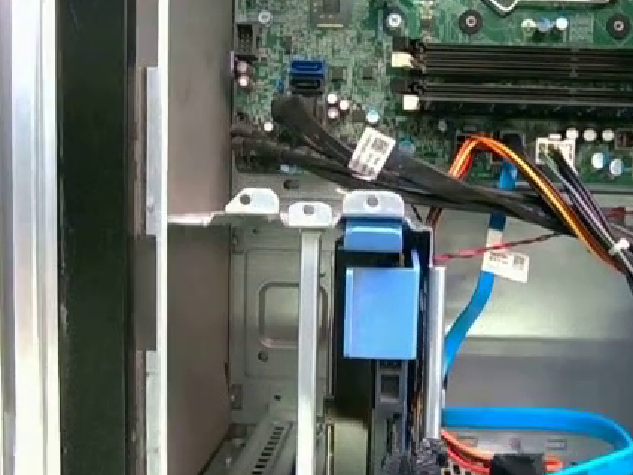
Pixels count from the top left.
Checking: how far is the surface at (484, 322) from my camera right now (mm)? about 321 millimetres
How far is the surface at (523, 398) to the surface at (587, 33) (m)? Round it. about 0.20 metres
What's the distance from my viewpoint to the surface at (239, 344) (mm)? about 331 millimetres
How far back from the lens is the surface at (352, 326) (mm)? about 169 millimetres
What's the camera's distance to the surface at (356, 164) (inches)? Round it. about 9 inches
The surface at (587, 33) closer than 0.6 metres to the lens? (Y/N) Y
